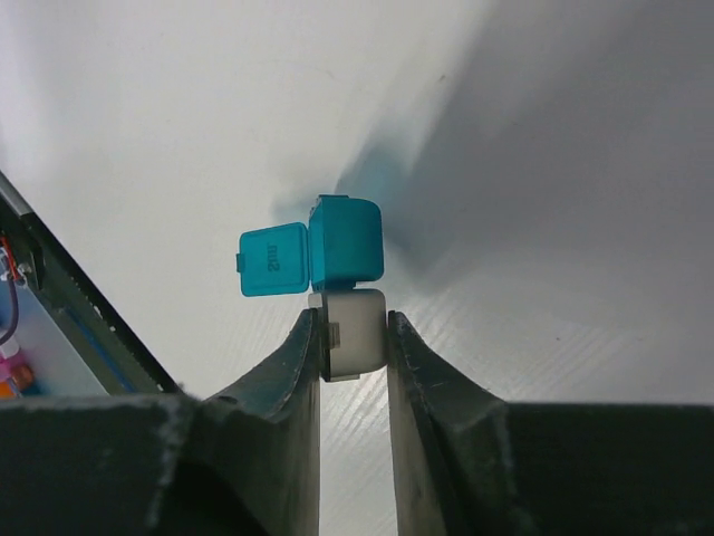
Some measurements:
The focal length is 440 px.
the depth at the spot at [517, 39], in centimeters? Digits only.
12
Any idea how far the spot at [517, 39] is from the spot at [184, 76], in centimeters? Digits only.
16
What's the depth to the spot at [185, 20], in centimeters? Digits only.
20
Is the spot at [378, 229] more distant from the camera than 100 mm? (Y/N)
Y
